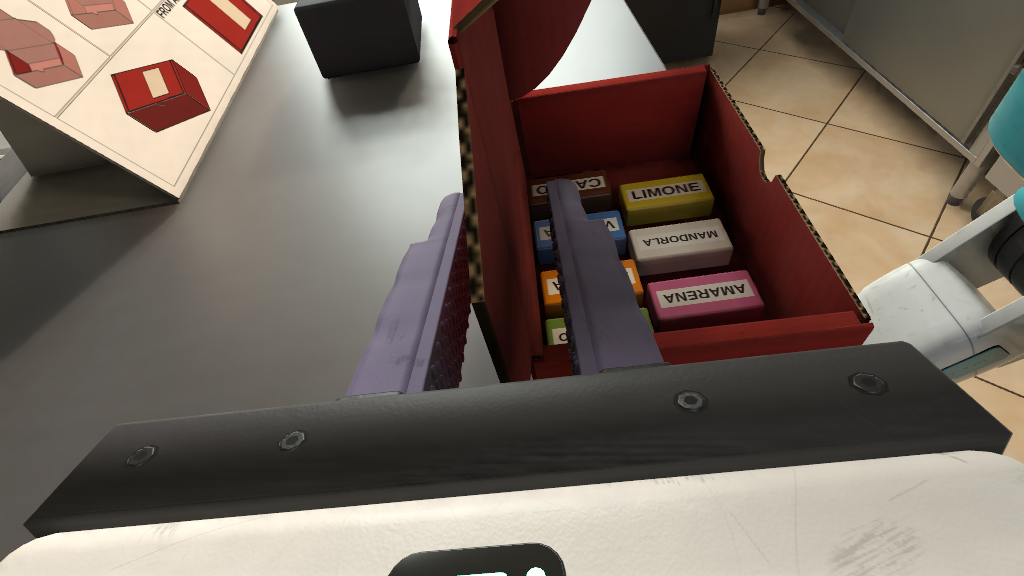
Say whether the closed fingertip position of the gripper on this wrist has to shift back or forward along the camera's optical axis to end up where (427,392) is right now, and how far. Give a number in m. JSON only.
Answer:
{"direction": "back", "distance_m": 0.125}

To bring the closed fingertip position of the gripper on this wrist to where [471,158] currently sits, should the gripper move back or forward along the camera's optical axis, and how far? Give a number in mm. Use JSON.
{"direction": "back", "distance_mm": 90}

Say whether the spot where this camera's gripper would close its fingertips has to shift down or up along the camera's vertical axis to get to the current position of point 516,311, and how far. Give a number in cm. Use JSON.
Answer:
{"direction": "down", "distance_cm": 3.8}

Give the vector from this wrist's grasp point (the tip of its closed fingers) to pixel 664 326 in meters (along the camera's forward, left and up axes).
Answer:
(0.077, -0.085, -0.051)

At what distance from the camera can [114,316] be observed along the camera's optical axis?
364mm

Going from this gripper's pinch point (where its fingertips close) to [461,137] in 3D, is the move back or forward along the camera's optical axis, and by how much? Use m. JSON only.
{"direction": "back", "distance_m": 0.087}

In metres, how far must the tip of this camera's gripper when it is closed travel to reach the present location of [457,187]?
0.212

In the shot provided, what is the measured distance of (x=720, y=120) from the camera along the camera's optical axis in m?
0.331

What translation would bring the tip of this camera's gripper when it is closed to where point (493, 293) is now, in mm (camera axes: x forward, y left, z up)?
(-88, 4, -31)

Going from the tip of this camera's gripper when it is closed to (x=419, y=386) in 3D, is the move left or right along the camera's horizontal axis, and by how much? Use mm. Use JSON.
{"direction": "left", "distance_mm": 18}

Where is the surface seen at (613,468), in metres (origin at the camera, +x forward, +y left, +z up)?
(0.064, -0.013, -0.023)

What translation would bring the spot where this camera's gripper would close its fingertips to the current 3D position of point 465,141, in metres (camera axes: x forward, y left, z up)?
(-0.088, 0.011, 0.004)

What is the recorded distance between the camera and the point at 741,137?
30.2cm

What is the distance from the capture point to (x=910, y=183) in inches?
58.74

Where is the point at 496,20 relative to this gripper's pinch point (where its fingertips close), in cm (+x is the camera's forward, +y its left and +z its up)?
(9.6, 0.9, 12.9)

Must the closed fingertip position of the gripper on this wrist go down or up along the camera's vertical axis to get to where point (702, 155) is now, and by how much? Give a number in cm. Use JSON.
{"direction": "up", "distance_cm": 6.7}

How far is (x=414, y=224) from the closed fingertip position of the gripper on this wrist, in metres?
0.194

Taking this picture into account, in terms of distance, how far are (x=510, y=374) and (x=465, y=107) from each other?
67 mm

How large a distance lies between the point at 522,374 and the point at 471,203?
0.068 m

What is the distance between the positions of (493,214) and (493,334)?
0.139ft
